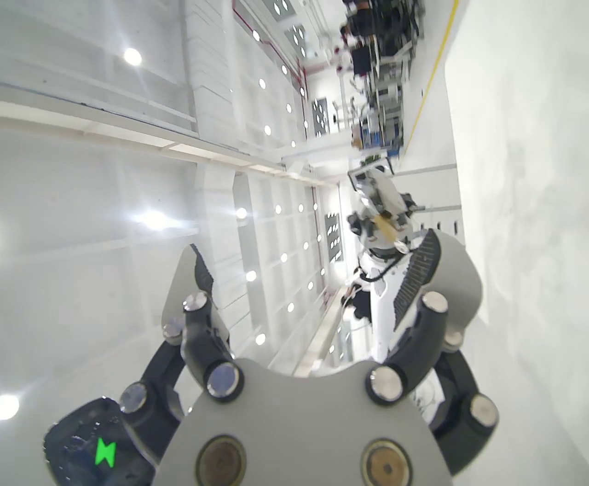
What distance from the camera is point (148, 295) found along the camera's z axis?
297.0 centimetres

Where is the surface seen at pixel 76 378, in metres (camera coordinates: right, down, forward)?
(-2.523, 1.677, 2.242)

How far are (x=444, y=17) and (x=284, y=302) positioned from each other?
17.652ft

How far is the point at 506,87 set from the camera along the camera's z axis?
0.914 ft

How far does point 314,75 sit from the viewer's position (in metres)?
6.21

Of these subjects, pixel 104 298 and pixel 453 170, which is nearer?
pixel 453 170

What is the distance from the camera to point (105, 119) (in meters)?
2.38

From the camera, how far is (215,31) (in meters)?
3.76

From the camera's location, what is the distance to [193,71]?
140.13 inches

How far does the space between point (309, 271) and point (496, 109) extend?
20.240 ft

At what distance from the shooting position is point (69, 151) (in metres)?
2.33

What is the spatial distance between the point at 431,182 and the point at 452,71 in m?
1.42

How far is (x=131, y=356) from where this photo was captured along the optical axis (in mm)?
2748

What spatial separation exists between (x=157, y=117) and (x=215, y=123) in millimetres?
903

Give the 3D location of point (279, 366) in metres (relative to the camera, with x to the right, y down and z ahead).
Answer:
(-0.365, 2.984, 4.808)

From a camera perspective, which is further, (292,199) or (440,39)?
(292,199)

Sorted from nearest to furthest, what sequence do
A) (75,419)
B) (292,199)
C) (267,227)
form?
(75,419)
(267,227)
(292,199)

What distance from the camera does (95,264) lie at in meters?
2.51

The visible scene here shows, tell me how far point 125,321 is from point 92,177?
1871 millimetres

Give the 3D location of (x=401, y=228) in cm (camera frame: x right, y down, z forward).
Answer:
(14.0, -0.6, 28.9)

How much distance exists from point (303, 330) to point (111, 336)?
4.14m

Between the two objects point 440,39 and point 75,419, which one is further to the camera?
point 440,39

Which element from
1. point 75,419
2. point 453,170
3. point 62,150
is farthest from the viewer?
point 62,150
